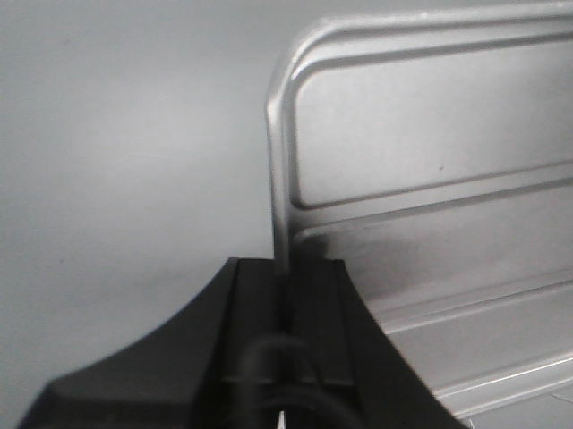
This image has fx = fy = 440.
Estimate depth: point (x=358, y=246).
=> About 13.8 cm.
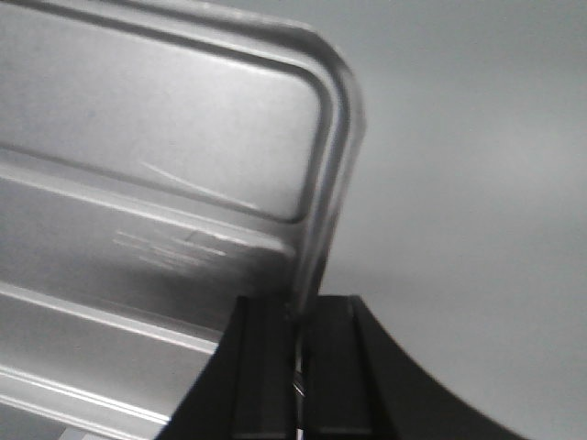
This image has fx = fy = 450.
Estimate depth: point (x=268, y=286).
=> About 12.4 cm.
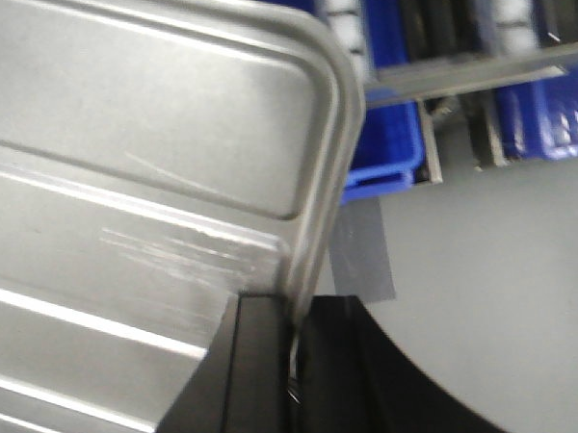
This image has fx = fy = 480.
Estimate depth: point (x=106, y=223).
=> About 13.0 cm.
